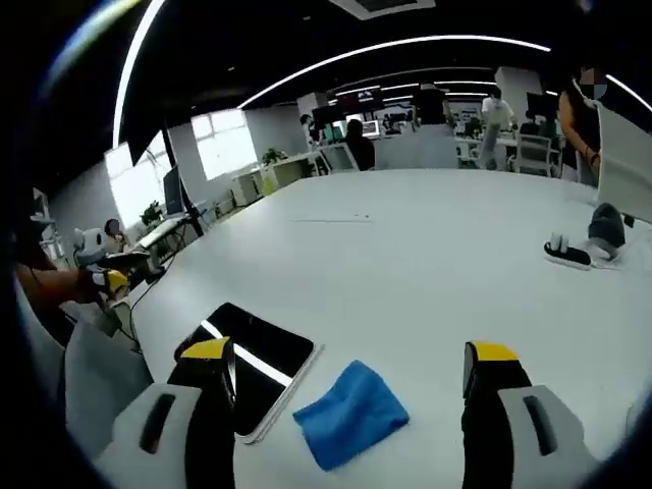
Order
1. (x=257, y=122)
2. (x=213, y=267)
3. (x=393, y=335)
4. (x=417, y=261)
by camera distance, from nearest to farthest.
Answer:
1. (x=393, y=335)
2. (x=417, y=261)
3. (x=213, y=267)
4. (x=257, y=122)

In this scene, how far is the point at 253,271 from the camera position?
452mm

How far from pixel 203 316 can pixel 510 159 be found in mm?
2793

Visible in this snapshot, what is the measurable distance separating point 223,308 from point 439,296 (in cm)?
36.8

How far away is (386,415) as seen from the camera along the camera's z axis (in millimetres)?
145

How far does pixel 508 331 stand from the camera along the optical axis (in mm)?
184

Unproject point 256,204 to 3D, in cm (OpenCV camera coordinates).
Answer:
(-43.7, -23.1, 107.5)

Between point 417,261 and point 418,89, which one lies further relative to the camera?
point 418,89

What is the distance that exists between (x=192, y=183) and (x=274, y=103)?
324.3cm

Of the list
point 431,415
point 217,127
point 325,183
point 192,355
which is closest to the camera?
point 192,355

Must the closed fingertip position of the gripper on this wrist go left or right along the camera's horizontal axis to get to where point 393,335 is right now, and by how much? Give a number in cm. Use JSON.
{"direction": "right", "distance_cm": 5.7}

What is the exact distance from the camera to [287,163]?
163.83 inches

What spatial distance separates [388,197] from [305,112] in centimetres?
570.2

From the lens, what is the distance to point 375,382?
17.8cm

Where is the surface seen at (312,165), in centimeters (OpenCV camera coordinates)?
(-55.9, -180.0, 445.1)

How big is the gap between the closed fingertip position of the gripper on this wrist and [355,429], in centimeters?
10.2

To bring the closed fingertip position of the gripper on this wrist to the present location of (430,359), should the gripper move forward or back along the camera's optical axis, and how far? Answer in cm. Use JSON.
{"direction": "forward", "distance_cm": 6.9}

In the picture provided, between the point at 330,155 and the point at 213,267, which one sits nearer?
the point at 213,267

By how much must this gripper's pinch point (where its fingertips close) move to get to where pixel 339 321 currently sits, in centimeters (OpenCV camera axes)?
(-0.8, 4.6, 15.3)

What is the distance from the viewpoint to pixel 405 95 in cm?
430.2

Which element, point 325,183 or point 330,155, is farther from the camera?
point 330,155

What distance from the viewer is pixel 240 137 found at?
14.624 ft

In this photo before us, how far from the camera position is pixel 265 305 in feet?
1.126

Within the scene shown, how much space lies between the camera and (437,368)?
0.184 m

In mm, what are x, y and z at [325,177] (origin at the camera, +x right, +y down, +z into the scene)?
(-74, -424, 1258)

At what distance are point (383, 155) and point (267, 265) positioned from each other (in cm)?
97.5

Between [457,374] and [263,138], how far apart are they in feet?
19.382
